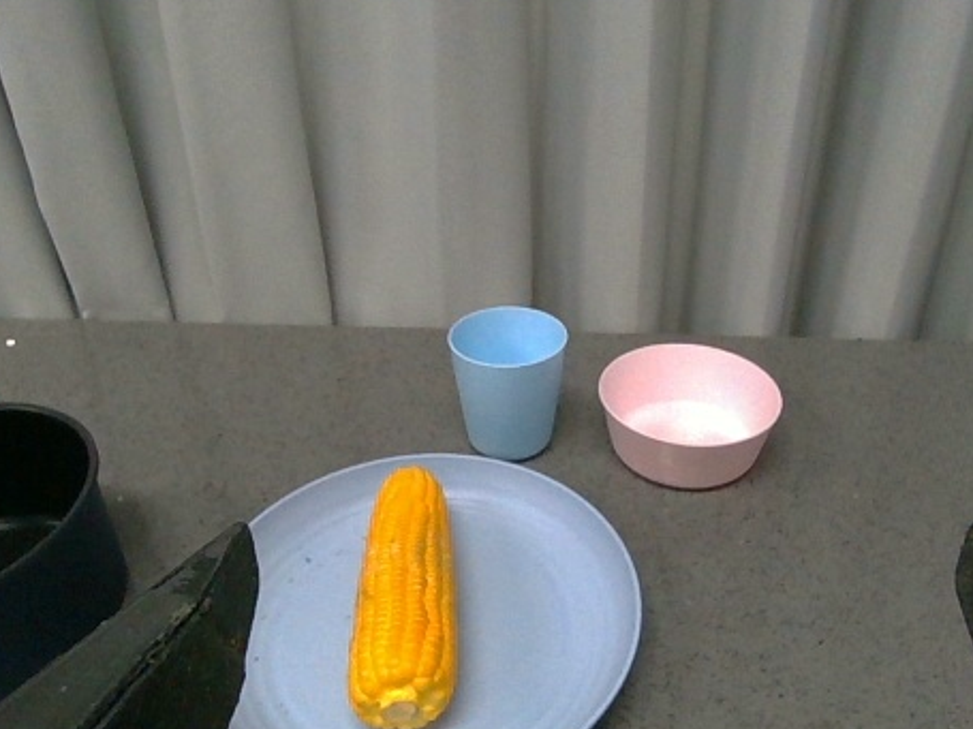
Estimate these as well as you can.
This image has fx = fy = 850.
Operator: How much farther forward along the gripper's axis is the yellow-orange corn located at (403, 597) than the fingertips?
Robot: 214 millimeters ahead.
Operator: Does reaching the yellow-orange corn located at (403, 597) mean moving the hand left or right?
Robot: Going by the photo, left.
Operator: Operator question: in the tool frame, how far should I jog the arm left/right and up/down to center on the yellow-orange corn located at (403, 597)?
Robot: It's 64 millimeters left and 231 millimeters down in the gripper's frame.
